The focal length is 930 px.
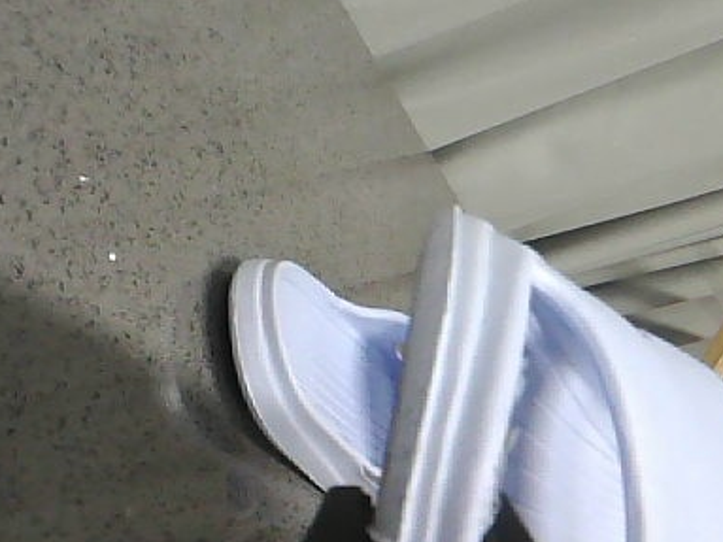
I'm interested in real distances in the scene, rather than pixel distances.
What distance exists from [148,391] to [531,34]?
51.4 centimetres

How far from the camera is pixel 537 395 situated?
157 millimetres

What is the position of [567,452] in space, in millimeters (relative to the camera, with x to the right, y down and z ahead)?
(34, 30, 153)

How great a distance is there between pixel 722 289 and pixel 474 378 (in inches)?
43.14

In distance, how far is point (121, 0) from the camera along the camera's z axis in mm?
374

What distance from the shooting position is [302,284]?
409 mm

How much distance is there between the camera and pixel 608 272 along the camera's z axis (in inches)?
42.61

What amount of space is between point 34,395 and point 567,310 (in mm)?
178

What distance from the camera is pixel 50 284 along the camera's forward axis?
290mm

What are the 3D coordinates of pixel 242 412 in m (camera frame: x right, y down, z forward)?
(-0.049, 0.058, 0.383)

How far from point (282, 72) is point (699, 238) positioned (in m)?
0.64

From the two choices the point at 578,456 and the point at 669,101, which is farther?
the point at 669,101

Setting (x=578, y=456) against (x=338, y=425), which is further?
(x=338, y=425)

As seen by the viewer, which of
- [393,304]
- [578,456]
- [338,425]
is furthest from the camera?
[393,304]

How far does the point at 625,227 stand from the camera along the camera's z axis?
0.99 m

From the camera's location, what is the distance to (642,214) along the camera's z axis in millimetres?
978

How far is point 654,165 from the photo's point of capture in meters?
0.86

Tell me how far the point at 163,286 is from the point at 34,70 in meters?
0.09

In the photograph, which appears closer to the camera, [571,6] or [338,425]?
[338,425]

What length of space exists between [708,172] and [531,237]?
19.4 cm

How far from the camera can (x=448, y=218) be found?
0.12 metres

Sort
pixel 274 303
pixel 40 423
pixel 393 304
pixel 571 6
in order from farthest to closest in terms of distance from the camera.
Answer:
pixel 571 6 > pixel 393 304 > pixel 274 303 > pixel 40 423

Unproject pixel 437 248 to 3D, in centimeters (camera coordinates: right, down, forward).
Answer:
(1.0, -0.3, 11.7)
